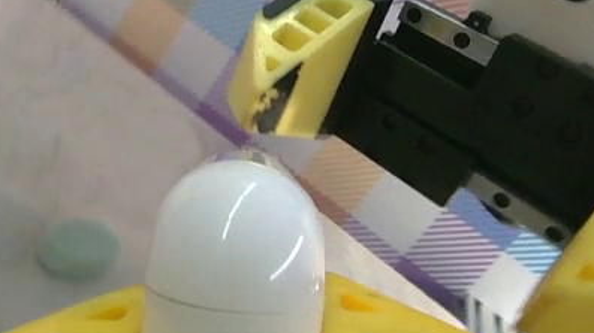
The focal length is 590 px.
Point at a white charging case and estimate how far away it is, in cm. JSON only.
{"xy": [232, 279], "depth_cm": 5.9}
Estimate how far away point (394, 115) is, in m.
0.223
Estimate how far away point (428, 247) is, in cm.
77.4
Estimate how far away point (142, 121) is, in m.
0.687
